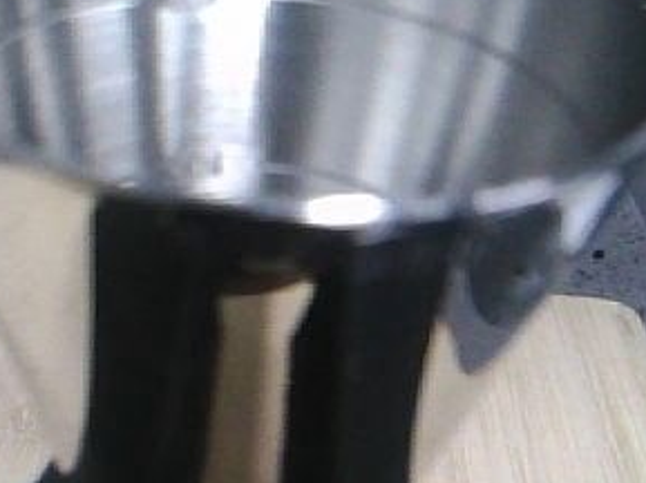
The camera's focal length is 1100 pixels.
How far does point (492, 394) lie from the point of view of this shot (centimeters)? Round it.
28
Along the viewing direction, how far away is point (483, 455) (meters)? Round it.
0.26
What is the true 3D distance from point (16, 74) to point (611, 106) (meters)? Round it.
0.04
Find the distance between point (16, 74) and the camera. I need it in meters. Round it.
0.08
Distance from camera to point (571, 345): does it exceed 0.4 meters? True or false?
False
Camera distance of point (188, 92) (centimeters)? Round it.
10
